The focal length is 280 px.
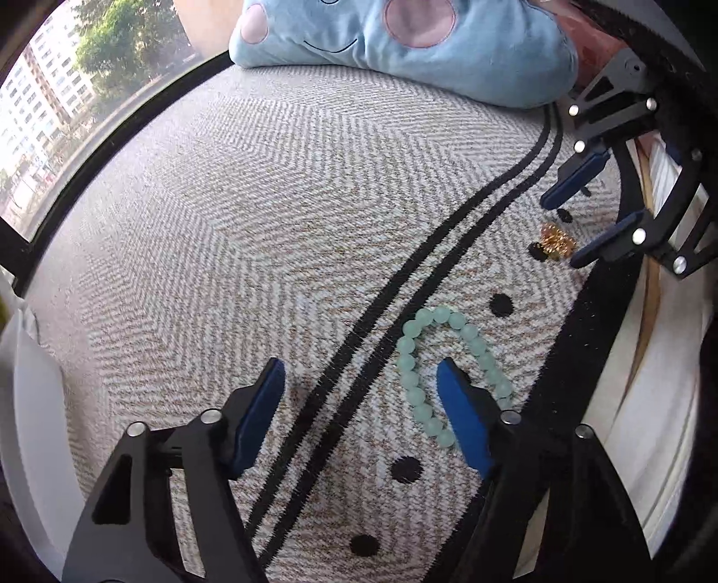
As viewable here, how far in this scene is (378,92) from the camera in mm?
230

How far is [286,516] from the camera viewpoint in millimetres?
98

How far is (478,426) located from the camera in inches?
2.83

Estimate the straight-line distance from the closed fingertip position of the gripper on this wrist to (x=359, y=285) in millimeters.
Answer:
40

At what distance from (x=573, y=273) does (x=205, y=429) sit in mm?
197

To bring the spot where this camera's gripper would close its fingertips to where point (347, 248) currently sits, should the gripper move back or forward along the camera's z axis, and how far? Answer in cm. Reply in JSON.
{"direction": "forward", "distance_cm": 2.4}

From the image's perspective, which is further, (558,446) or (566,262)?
(566,262)

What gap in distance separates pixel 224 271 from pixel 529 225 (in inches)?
7.69

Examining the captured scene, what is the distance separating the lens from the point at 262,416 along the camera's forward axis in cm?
8.6

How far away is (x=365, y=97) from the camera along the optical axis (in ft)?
0.745

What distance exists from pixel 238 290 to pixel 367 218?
87 millimetres

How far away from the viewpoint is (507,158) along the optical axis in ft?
0.572

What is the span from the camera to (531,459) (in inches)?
2.12

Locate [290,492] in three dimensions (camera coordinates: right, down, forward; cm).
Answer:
(-3.3, 9.6, 10.4)

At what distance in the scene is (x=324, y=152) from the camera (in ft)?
0.632

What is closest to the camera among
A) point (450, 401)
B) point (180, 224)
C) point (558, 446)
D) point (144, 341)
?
point (558, 446)

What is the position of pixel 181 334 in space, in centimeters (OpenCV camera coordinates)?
(-10.8, 2.6, 14.4)

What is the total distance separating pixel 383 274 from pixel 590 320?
0.128 m

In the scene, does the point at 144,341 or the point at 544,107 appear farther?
the point at 544,107

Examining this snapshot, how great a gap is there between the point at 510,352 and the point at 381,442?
76 mm

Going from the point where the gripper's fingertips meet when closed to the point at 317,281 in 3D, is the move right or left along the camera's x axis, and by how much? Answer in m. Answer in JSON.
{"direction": "left", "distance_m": 0.022}

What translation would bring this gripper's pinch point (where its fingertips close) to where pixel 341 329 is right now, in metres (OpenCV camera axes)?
(-0.008, -0.016, 0.005)

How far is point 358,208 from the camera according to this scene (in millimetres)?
165

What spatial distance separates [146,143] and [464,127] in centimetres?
42.4

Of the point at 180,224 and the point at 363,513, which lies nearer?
the point at 363,513

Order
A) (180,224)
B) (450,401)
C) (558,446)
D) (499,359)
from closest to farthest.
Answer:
(558,446) < (450,401) < (499,359) < (180,224)

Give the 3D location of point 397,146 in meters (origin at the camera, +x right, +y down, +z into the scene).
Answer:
(0.030, -0.111, 0.188)
